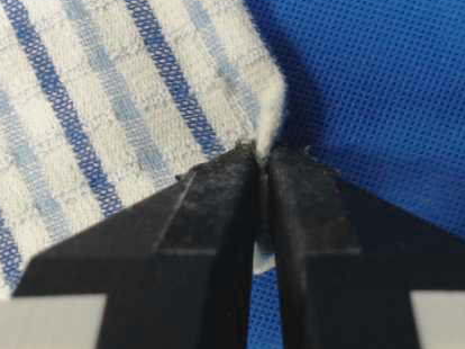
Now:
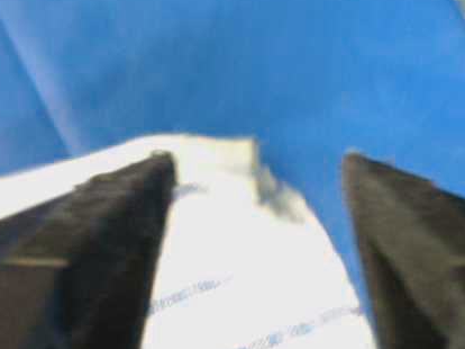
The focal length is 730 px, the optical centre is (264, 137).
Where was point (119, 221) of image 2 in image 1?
on the gripper
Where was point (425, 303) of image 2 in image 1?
on the gripper
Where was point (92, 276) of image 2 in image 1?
on the gripper
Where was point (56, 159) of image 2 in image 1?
out of view
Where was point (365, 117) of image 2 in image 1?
out of view
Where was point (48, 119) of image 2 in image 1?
out of view
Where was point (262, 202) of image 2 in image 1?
out of view
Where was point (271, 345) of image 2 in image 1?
out of view
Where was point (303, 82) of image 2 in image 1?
out of view
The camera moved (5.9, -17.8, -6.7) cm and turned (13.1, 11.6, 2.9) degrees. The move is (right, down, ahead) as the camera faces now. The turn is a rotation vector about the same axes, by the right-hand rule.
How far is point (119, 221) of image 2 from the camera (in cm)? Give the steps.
Match in image 1: it moves with the camera, so can't triangulate
Depth ~ 11.1 cm
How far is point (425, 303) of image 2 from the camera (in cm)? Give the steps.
Match in image 1: it moves with the camera, so can't triangulate
Depth ~ 11.2 cm
